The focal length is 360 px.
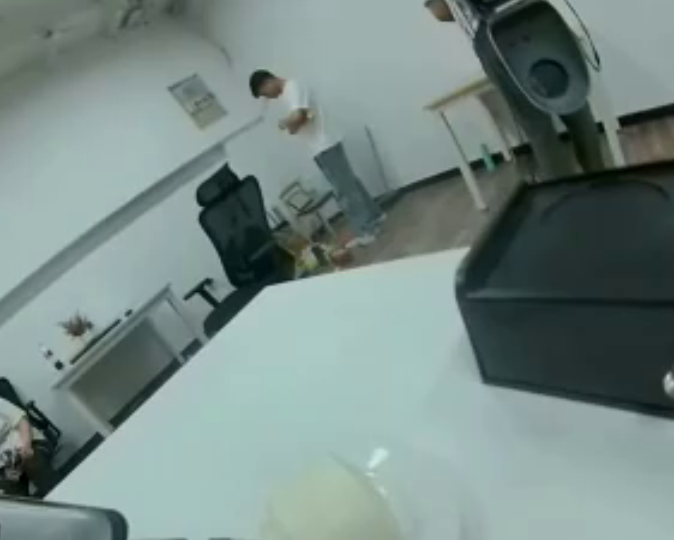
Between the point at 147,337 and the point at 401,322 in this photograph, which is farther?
the point at 147,337

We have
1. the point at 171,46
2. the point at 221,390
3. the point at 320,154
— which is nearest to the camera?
the point at 221,390

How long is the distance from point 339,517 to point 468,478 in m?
0.079

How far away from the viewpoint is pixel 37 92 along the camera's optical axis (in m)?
2.327

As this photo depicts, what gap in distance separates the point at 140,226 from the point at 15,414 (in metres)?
1.817

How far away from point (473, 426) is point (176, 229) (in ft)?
10.341

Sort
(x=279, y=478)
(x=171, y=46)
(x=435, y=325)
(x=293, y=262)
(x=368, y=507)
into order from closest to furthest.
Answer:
(x=368, y=507)
(x=279, y=478)
(x=435, y=325)
(x=293, y=262)
(x=171, y=46)

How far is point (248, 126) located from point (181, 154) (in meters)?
0.909

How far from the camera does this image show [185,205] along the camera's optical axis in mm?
3103

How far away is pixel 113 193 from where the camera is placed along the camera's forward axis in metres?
2.634

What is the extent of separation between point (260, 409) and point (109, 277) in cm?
270.5

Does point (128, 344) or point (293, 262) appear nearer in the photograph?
point (293, 262)

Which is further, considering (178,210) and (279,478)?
(178,210)

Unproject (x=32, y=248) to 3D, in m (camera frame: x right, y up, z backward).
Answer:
(-2.173, 0.287, -2.080)

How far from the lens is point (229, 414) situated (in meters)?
0.367

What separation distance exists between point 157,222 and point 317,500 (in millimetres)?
3108

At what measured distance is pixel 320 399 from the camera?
0.318m

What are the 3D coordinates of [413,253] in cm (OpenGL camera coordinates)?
(49.0, 11.1, -249.5)

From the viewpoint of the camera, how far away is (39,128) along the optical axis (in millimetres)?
2291

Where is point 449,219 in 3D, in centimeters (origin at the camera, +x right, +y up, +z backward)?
(76.9, 34.9, -267.0)

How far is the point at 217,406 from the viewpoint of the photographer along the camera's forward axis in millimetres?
394

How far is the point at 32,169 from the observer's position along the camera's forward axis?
2194 mm

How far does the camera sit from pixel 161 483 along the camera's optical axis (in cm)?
29.8
